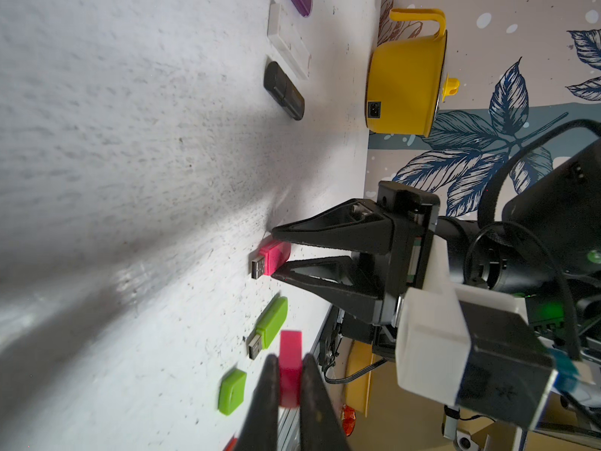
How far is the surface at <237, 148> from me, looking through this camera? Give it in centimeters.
13.7 centimetres.

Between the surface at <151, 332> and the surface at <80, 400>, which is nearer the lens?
The surface at <80, 400>.

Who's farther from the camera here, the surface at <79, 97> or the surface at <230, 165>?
The surface at <230, 165>.

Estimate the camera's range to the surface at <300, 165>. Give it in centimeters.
22.7 centimetres.

